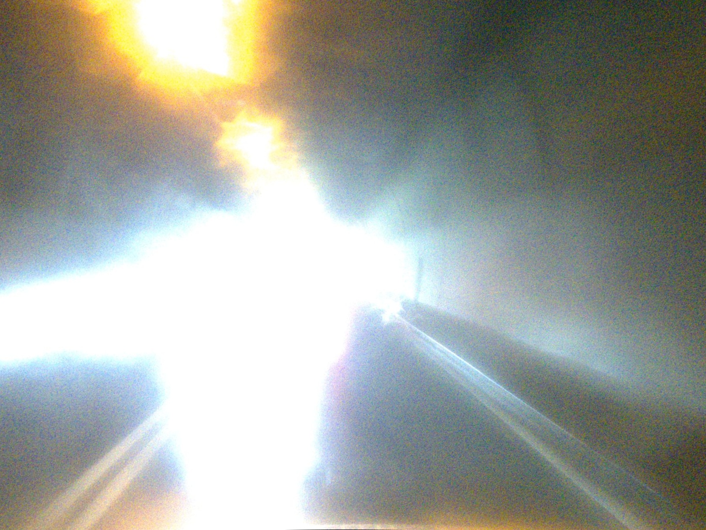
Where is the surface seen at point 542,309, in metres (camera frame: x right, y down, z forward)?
(3.11, 0.69, 11.71)

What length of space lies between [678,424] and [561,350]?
13.5ft

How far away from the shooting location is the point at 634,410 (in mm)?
6978

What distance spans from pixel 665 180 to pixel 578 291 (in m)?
3.00

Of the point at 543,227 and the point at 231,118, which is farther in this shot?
the point at 231,118

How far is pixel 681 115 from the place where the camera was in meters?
7.25

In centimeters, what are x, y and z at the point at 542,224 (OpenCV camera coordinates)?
(317, -64, 1193)

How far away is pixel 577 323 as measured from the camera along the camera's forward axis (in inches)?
399

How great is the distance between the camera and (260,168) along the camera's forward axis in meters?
26.8

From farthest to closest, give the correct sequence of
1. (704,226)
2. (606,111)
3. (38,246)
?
(38,246), (606,111), (704,226)

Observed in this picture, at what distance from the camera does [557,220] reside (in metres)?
11.1

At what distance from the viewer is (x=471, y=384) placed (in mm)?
9299

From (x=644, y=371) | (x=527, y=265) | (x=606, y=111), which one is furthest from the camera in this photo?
(x=527, y=265)

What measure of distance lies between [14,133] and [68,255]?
15.9 feet

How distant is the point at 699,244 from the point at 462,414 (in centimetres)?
289

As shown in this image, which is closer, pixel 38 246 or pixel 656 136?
pixel 656 136

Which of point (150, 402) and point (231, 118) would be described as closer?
point (150, 402)

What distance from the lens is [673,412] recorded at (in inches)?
265

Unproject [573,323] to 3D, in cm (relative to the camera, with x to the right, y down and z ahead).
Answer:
(314, 80, 1018)

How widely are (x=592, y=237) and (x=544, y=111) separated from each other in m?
2.41

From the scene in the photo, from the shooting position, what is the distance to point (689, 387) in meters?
6.81

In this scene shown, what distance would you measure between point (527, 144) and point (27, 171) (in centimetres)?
1085

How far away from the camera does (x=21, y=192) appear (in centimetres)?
1570
